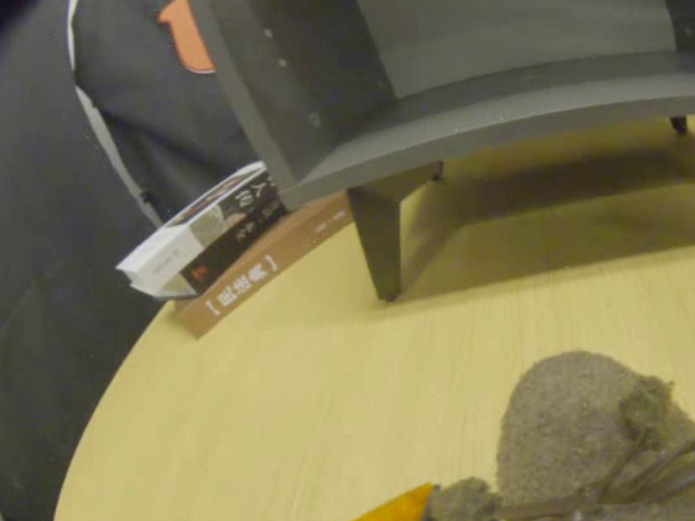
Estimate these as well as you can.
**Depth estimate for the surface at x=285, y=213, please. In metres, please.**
0.568 metres

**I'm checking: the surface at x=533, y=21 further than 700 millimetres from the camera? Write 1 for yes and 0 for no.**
0

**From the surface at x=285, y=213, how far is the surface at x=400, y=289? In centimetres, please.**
27.3 centimetres

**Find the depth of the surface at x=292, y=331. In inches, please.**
15.2 inches

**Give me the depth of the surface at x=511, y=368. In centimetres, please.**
21.8 centimetres

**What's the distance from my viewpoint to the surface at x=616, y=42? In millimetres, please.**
376 millimetres

